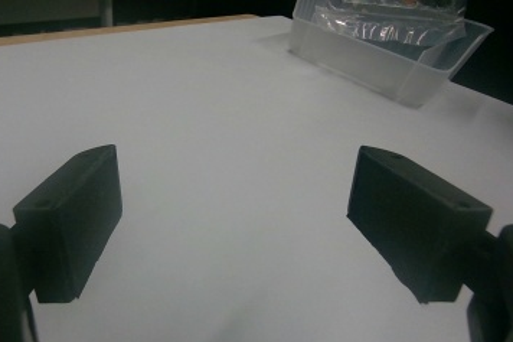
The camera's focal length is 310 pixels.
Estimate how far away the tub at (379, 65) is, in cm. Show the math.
Actual span ≈ 21.8 cm
Edge pixels: (290, 43), (460, 66)
Apparent span = √((460 − 290)² + (66 − 43)²) = 172 px
Distance from the camera = focal length × actual span / apparent span = 310 × 21.8 / 172 = 39.3 cm
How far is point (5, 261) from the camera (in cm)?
5.6
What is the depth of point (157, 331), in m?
0.145
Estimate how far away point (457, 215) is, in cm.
6.9
